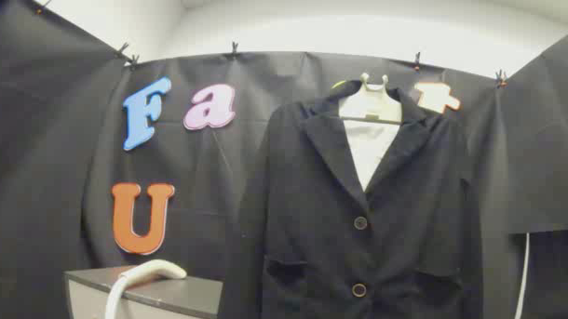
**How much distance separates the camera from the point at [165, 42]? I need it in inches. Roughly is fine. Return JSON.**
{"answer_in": 59}

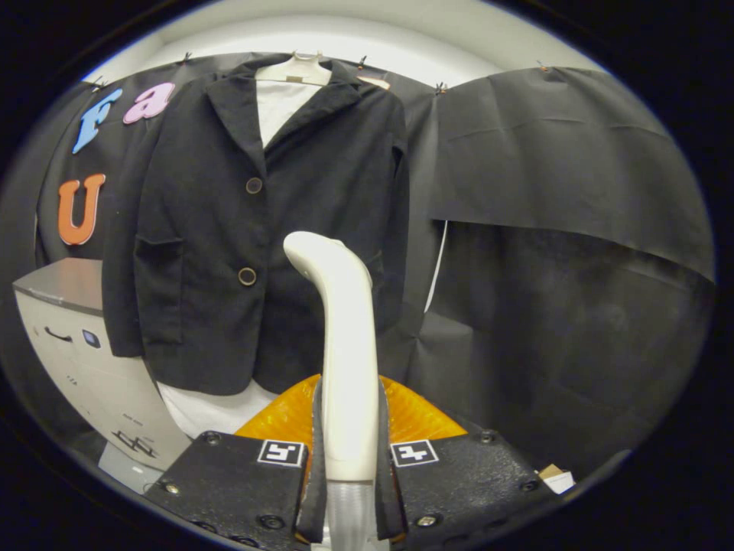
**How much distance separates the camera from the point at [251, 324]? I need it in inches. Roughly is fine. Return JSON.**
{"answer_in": 11}

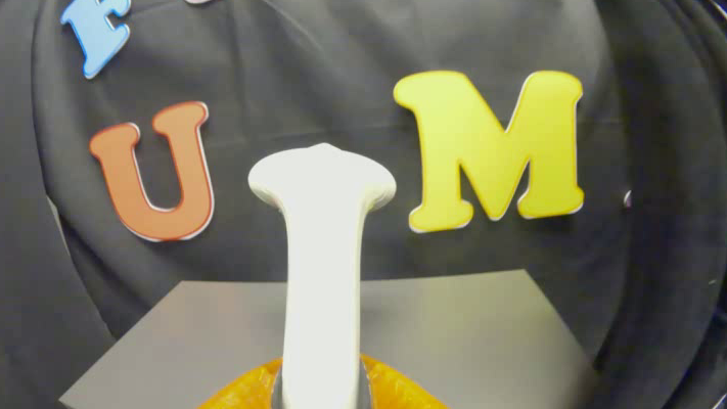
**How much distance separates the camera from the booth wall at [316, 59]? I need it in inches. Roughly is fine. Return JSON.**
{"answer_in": 19}

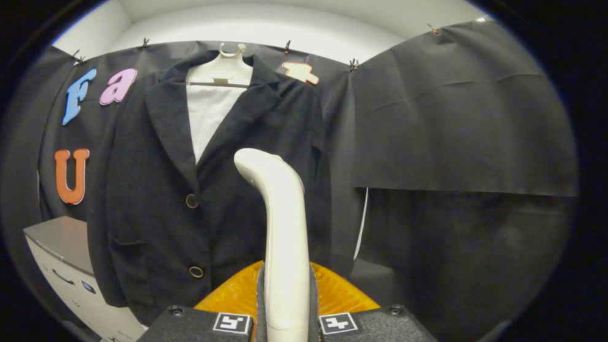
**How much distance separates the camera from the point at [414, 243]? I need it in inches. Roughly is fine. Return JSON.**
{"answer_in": 23}

